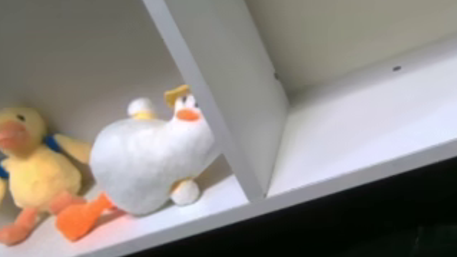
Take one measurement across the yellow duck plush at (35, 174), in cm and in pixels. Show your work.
True size ≈ 11.6 cm
Endpoints: (32, 230), (39, 114)
Size in the image = √((39 − 32)² + (230 − 114)²) = 116 px
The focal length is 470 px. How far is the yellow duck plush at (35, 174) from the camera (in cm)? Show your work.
Distance = focal length × true size ÷ size in the image = 470 × 11.6 ÷ 116 = 47.0 cm
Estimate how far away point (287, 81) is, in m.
0.492
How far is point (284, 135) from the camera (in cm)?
41.4
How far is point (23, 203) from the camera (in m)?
0.458
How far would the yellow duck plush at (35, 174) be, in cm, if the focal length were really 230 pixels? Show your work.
Distance = focal length × true size ÷ size in the image = 230 × 11.6 ÷ 116 = 23.0 cm
